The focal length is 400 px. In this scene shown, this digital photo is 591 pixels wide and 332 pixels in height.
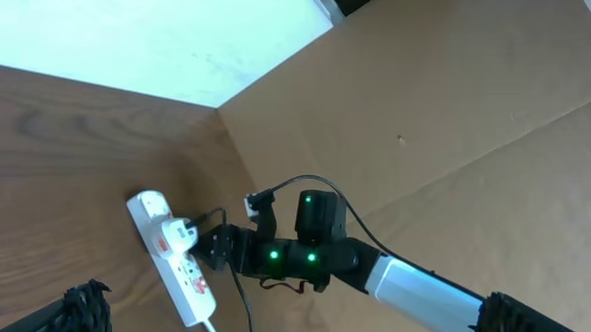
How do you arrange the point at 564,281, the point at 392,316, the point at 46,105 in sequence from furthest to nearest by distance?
the point at 392,316 > the point at 564,281 > the point at 46,105

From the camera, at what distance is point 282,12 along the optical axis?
73.6 cm

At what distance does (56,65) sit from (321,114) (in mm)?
529

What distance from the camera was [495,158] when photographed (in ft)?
2.606

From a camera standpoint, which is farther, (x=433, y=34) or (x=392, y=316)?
(x=392, y=316)

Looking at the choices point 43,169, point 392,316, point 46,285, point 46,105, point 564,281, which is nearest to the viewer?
point 46,285

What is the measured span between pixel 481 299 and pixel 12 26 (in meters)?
0.611

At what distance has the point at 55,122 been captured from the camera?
52.7 cm

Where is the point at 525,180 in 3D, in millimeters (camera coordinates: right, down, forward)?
(456, 29, 779)

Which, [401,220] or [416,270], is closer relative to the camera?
[416,270]

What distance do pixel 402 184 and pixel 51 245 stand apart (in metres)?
0.659

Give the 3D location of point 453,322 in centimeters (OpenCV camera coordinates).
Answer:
(16.7, 16.5, 41.1)

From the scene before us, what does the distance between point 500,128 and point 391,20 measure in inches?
12.37

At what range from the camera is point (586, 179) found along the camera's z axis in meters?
0.745

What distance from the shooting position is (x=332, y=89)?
0.894 metres

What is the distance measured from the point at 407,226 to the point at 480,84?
0.328 metres

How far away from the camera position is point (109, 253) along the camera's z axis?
19.60 inches

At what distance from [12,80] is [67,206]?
179 millimetres

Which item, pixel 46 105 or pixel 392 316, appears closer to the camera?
pixel 46 105

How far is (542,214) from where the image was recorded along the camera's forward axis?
0.773 metres

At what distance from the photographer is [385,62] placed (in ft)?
2.789

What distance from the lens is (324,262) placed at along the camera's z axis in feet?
1.681

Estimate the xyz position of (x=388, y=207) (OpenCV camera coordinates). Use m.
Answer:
(0.204, 0.092, 0.871)
